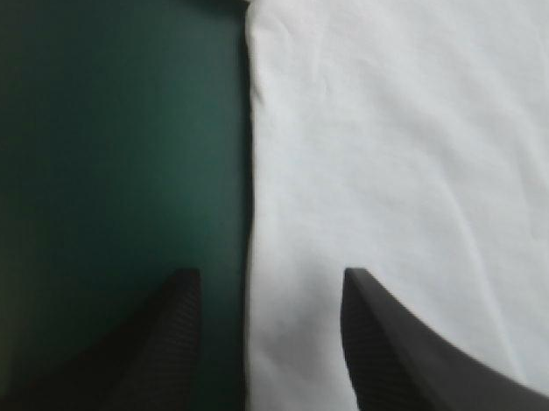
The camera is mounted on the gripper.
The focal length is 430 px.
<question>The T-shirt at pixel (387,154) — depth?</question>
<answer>The T-shirt at pixel (387,154) has a depth from the camera of 15.1 centimetres.</answer>
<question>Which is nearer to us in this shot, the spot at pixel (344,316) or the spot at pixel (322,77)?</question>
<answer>In the depth comparison of the spot at pixel (344,316) and the spot at pixel (322,77), the closer one is the spot at pixel (344,316).</answer>
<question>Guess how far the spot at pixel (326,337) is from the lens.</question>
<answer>The picture puts the spot at pixel (326,337) at a depth of 14.1 centimetres.</answer>
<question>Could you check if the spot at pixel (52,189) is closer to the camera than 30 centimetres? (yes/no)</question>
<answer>Yes.</answer>
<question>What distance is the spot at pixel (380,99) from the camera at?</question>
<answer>From the look of it, the spot at pixel (380,99) is 15.2 centimetres from the camera.</answer>
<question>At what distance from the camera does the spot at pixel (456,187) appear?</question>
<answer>From the look of it, the spot at pixel (456,187) is 15.7 centimetres from the camera.</answer>
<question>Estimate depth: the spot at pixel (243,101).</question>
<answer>From the lens, the spot at pixel (243,101) is about 14.2 centimetres away.</answer>
